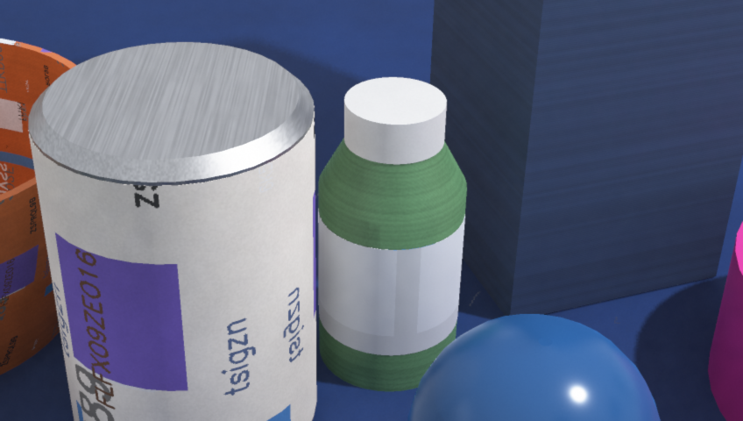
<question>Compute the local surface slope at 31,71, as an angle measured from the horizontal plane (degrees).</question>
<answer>86</answer>
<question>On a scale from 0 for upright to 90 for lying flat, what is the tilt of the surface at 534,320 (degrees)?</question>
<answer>69</answer>
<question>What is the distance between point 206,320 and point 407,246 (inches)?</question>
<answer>2.8</answer>
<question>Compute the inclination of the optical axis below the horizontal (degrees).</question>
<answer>33</answer>
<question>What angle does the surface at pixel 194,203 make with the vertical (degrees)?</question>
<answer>0</answer>
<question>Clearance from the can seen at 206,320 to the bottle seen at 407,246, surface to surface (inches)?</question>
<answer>0.3</answer>
